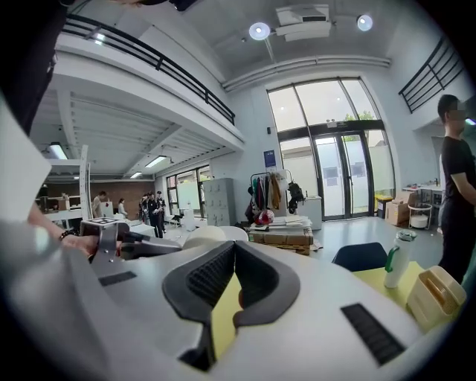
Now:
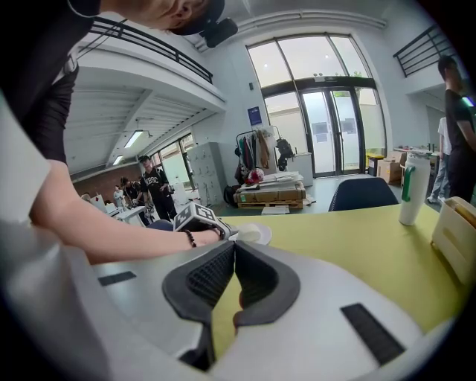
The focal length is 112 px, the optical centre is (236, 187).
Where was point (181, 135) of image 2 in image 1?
[199, 165]
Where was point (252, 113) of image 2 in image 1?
[267, 155]
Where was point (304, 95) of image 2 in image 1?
[317, 140]
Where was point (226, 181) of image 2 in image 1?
[236, 216]
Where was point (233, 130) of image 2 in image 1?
[249, 169]
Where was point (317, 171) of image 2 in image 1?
[326, 214]
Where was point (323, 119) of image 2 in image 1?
[333, 164]
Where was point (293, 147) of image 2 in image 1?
[304, 191]
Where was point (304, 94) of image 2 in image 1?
[317, 139]
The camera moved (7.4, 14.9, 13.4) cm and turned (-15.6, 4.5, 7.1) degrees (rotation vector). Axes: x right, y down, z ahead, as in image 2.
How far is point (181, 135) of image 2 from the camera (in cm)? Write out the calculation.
Same point in image 1: (199, 165)
Lens distortion: too large to triangulate
Depth by eye ≈ 383.9 cm
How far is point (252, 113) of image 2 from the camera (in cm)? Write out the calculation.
Same point in image 1: (267, 155)
Lens distortion: too large to triangulate
Depth by eye ≈ 258.7 cm
